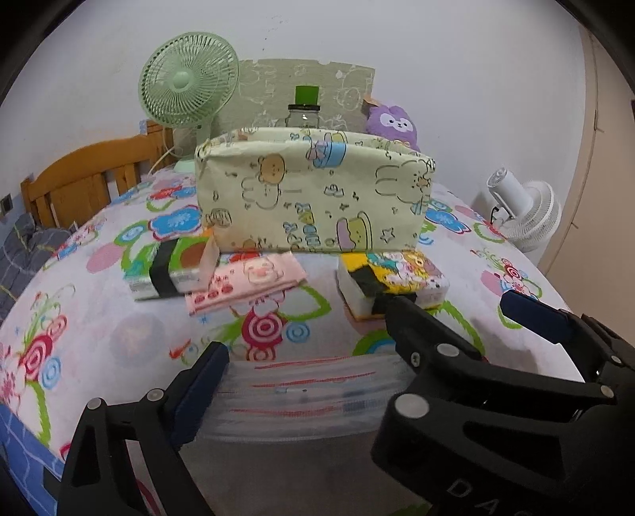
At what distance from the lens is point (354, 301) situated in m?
0.162

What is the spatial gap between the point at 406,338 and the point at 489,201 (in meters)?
0.961

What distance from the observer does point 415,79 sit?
1.597ft

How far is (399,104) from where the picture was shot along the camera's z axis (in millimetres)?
542

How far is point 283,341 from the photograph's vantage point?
14.7cm

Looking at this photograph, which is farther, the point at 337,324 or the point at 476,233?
the point at 476,233

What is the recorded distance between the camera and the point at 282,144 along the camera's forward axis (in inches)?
6.00

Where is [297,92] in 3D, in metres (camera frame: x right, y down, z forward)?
(-0.049, -0.408, 0.422)

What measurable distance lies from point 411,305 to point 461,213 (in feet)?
1.198

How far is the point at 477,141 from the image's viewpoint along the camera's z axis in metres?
0.602

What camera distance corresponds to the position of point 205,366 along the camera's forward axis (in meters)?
0.086

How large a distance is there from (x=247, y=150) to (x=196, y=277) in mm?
96

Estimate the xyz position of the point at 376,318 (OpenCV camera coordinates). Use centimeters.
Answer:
(3.9, 2.8, 16.4)

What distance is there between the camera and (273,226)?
19.6 centimetres

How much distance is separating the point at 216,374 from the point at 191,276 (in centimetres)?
8.6

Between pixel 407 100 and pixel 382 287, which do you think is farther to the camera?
pixel 407 100

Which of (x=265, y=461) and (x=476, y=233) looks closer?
(x=265, y=461)

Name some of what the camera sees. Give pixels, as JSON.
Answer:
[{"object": "clear plastic pack", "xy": [310, 393]}]
